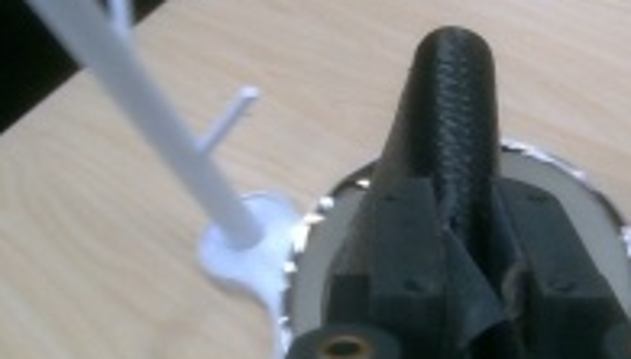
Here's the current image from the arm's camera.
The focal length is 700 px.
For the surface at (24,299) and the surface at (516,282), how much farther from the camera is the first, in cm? 36.0
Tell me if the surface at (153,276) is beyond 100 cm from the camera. No.
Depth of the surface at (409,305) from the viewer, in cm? 8.1
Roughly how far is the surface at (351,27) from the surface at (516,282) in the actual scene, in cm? 43.6
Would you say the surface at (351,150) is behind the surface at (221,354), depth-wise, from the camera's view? Yes.
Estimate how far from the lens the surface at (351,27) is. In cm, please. 50.8
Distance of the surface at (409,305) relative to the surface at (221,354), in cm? 30.3
